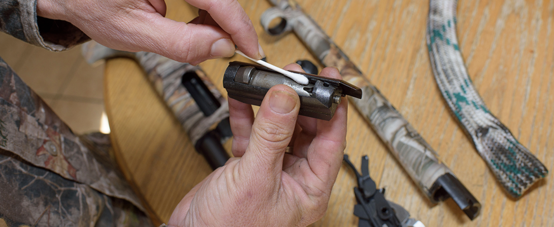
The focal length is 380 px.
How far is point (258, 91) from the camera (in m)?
0.237
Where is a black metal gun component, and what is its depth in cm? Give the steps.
Location: (267, 78)
Edges: (223, 78), (360, 97)
Apparent size = √((360 - 223)² + (97 - 78)²) = 138 px
Actual size ≈ 8.6 cm
Depth = focal length × actual size / apparent size = 380 × 8.6 / 138 = 23.7 cm
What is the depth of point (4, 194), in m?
0.234
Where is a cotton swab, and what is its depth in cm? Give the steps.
Location: (278, 70)
Edges: (235, 51), (307, 82)
Apparent size = √((307 - 235)² + (82 - 51)²) = 78 px
Actual size ≈ 4.8 cm
Depth = focal length × actual size / apparent size = 380 × 4.8 / 78 = 23.4 cm
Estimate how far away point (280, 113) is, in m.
0.211
